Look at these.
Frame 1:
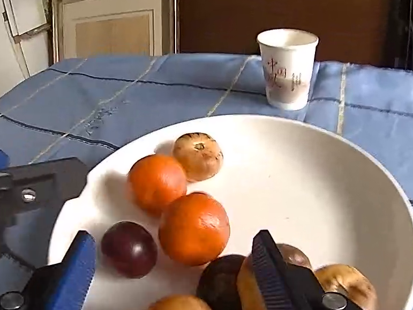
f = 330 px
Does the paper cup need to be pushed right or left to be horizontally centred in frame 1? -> left
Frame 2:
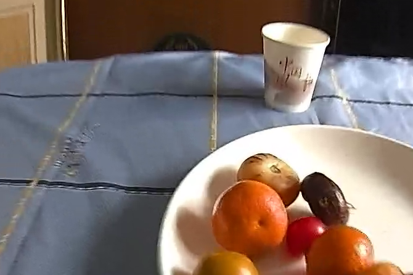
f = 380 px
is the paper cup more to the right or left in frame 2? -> right
